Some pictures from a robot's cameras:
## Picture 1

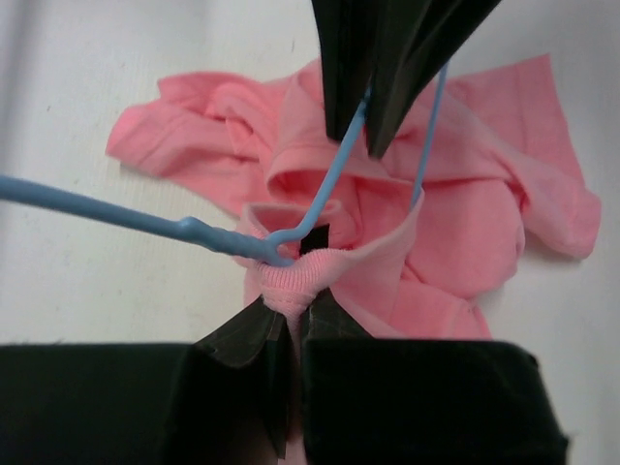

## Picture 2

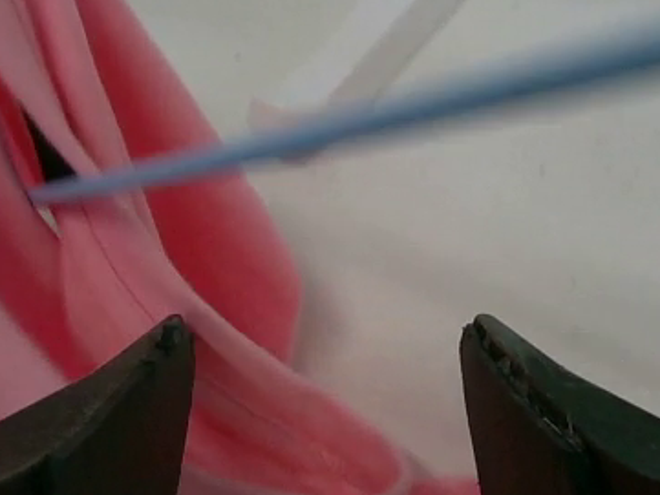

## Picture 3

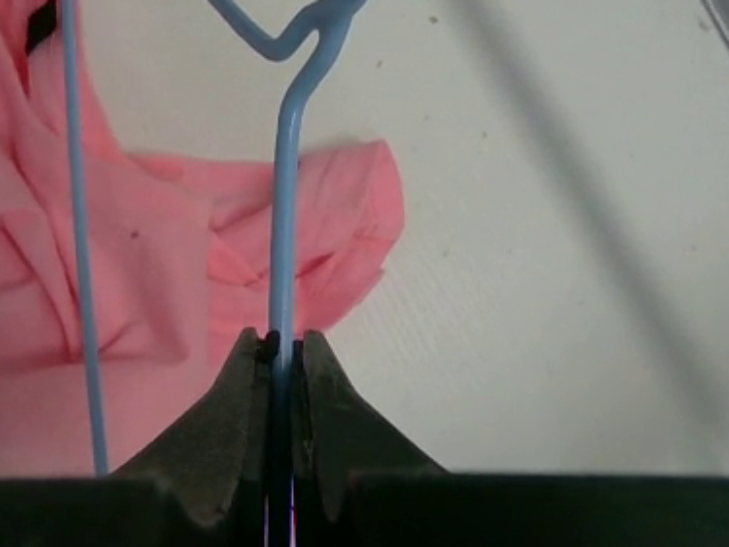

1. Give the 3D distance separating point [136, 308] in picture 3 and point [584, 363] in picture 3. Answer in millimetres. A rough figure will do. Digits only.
268
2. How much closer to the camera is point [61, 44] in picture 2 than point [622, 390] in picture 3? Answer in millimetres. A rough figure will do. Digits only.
316
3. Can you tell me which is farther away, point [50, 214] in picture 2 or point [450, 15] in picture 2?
point [450, 15] in picture 2
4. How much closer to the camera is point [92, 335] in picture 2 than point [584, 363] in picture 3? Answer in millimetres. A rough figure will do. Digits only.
295
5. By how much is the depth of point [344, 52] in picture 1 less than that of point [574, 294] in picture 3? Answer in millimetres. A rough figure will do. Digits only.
321
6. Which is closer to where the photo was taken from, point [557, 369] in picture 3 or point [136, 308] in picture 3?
point [136, 308] in picture 3
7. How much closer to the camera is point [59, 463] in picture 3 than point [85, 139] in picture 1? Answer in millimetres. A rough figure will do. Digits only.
47
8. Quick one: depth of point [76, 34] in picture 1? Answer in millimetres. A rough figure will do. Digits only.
327
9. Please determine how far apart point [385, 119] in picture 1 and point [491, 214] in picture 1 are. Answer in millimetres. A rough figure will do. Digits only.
118
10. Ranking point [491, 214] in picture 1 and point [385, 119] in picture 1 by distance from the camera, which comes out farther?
point [491, 214] in picture 1
